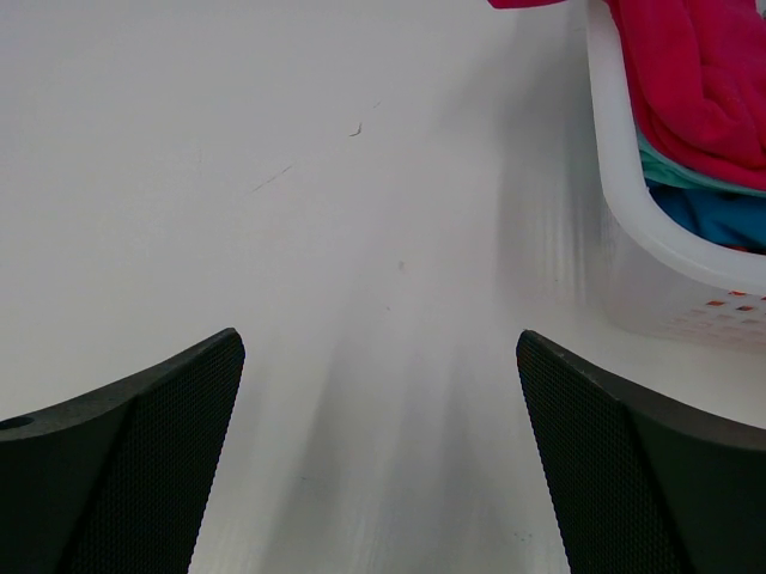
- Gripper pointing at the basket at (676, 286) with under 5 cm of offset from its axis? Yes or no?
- no
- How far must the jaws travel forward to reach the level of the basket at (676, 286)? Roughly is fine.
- 3 cm
